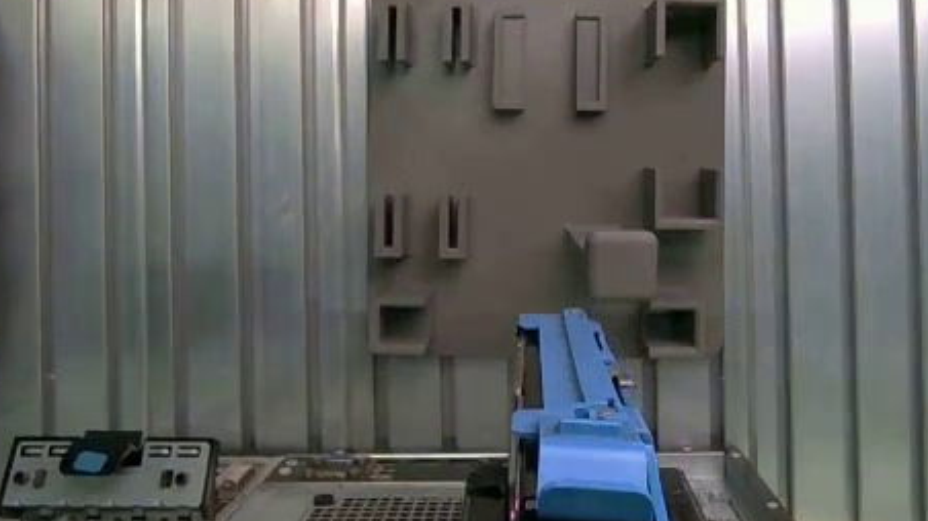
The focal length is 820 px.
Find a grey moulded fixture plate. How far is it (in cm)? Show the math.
Position in the image: (549, 119)
Edge pixels: (370, 170), (721, 170)
Span in pixels = 721 - 370 = 351 px
Actual span ≈ 19.9 cm
Depth = focal length * actual span / span in pixels = 820 * 19.9 / 351 = 46.5 cm
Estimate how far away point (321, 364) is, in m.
0.479
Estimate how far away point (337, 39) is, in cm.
48.1
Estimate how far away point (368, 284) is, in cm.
47.3
